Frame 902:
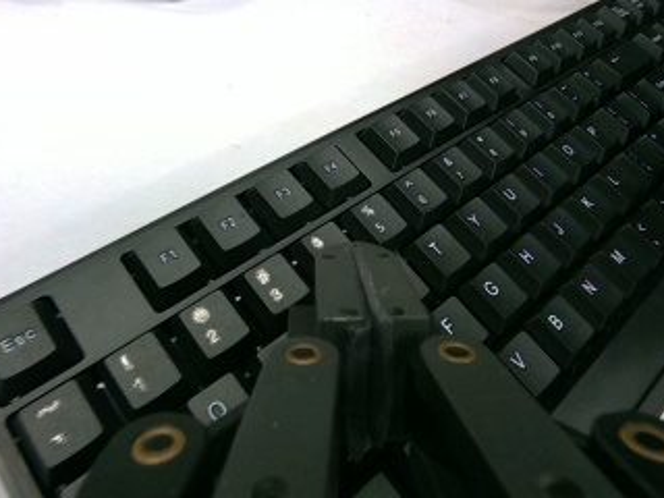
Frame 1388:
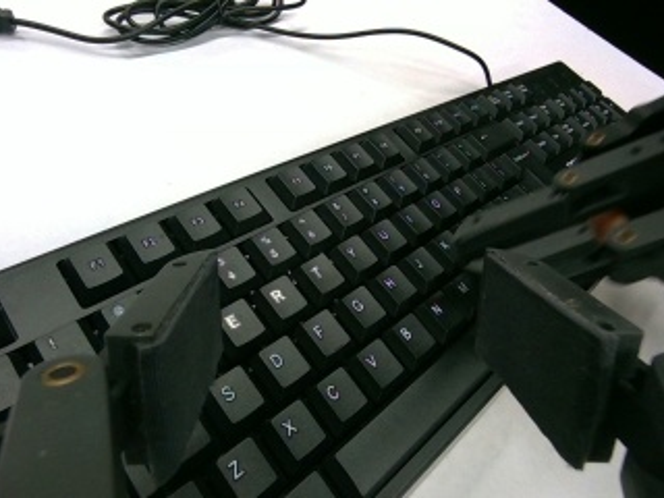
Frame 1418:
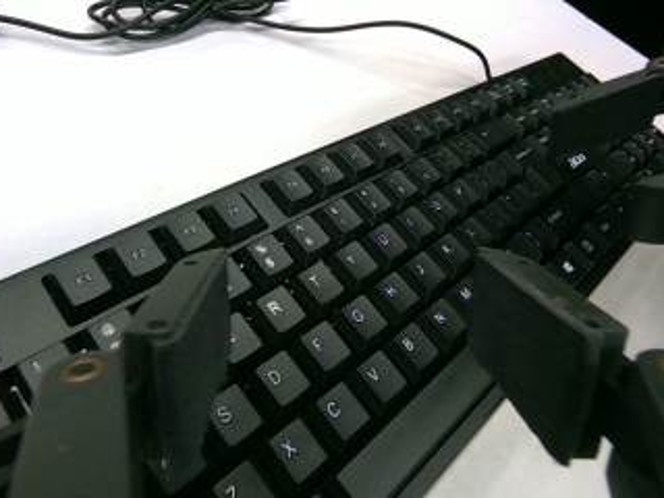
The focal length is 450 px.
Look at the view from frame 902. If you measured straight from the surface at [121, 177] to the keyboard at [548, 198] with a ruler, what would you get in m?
about 0.146 meters
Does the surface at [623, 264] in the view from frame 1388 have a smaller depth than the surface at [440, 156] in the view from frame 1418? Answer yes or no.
yes
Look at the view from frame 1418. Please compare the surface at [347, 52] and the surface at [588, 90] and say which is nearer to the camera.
the surface at [588, 90]
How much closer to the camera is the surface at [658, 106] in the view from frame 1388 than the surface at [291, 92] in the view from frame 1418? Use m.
0.080 meters
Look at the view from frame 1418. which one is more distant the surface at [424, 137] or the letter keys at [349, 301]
the surface at [424, 137]
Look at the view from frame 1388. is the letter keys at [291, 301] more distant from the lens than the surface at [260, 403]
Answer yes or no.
yes
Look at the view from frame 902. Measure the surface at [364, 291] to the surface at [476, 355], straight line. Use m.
about 0.025 meters
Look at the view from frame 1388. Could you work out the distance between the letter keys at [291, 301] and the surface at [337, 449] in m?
about 0.050 meters
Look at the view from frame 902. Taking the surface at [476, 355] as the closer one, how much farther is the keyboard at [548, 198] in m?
about 0.086 meters
